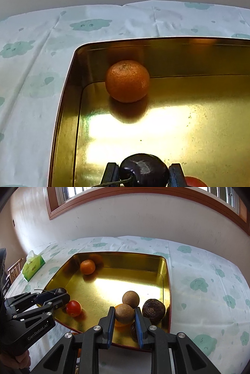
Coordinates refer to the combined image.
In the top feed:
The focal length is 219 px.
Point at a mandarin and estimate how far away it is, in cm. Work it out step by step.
Position in the image: (126, 81)
Edges: (105, 81), (149, 81)
Span in the image = 149 - 105 = 44 px
Physical span ~ 4.1 cm
Depth = focal length * physical span / span in the image = 219 * 4.1 / 44 = 20.4 cm
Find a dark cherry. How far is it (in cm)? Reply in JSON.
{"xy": [145, 174], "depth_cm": 10.6}
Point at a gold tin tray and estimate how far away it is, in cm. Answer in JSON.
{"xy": [212, 57], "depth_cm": 21.8}
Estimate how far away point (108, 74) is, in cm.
19.4
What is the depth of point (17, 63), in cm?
26.0
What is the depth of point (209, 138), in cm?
18.2
